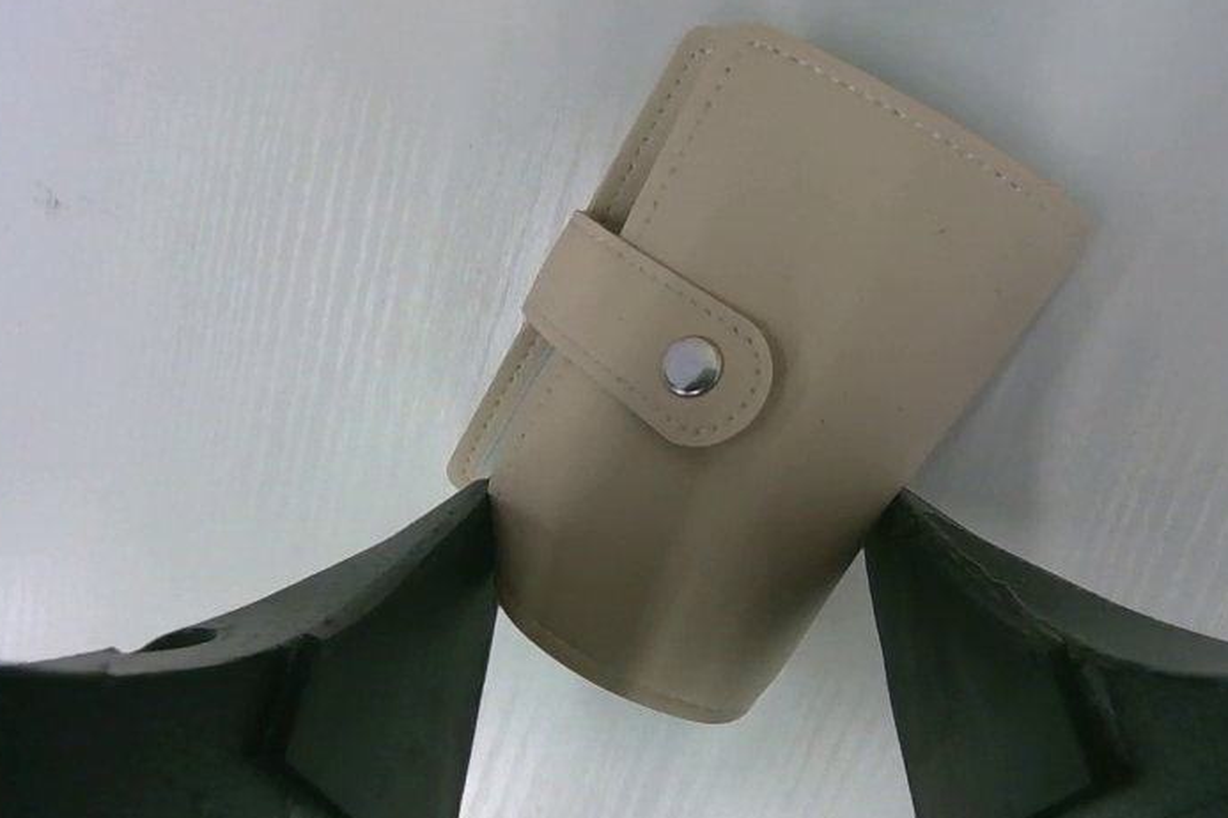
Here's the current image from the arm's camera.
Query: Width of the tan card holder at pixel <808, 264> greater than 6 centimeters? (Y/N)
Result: Y
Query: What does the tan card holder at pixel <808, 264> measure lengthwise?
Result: 10.6 centimeters
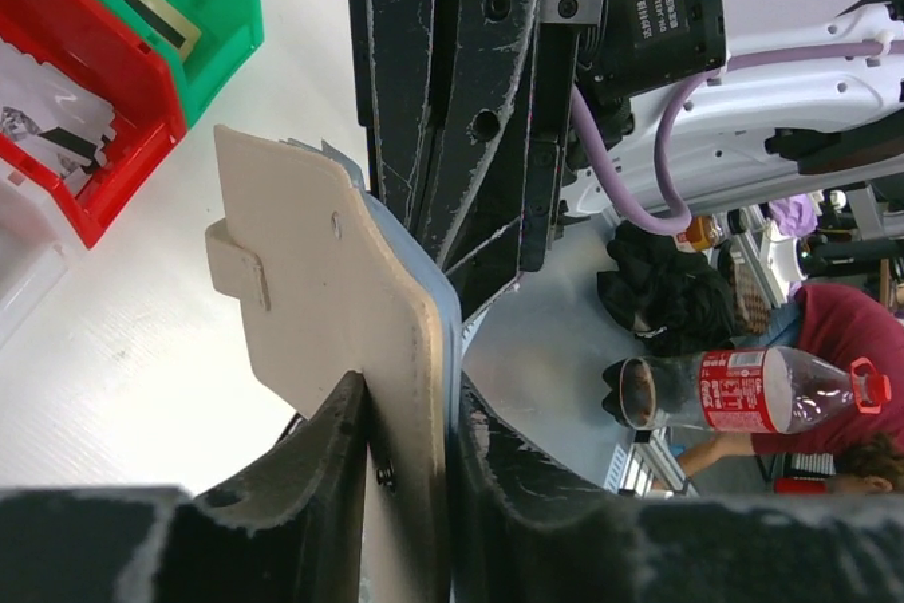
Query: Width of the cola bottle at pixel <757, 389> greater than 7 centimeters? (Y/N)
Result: Y
